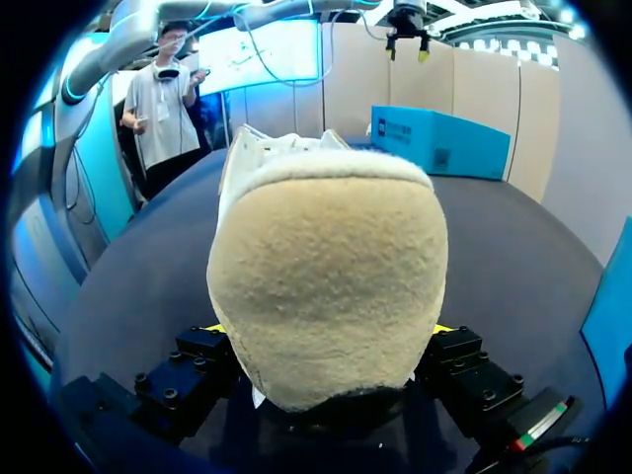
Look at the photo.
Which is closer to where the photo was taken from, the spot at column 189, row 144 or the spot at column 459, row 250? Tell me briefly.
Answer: Closer: the spot at column 459, row 250
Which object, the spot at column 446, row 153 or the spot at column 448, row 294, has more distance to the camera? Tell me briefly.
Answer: My answer is the spot at column 446, row 153.
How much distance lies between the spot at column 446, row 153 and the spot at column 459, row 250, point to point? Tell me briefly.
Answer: My estimate is 11.3 inches.
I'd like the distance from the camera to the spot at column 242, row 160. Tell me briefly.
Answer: Looks like 4.0 inches.
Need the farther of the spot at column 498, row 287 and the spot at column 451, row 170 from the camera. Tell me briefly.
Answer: The spot at column 451, row 170, I'd say.
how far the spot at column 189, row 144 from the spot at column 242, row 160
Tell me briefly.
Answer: Approximately 51.2 inches.
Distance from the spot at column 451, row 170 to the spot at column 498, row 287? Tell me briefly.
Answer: That's roughly 13.5 inches.
